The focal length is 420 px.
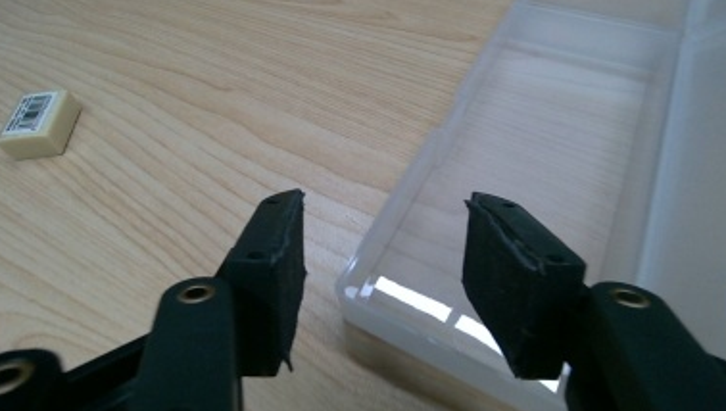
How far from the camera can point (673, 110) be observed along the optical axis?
0.592ft

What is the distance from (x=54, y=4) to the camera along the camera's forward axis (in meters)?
0.261

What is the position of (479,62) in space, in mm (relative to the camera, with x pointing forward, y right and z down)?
(205, 56, -70)

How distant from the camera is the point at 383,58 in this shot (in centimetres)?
21.2

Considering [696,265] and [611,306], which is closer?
[611,306]

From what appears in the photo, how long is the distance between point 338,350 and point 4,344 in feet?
0.356

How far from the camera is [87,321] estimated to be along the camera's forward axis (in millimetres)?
134

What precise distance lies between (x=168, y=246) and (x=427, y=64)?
14.5 centimetres

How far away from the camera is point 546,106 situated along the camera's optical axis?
185 mm

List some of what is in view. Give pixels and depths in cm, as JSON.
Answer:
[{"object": "barcode label", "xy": [31, 114], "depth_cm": 17.8}]

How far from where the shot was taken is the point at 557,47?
0.691 ft

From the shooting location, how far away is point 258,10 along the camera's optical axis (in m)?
0.244

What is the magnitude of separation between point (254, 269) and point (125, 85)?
18.7 cm

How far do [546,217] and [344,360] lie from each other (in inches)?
3.43

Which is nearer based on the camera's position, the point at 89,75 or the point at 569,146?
the point at 569,146

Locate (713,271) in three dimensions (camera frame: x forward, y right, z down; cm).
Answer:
(13.7, 11.3, 2.1)

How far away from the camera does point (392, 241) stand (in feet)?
0.485

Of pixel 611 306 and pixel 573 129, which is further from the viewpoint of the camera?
pixel 573 129
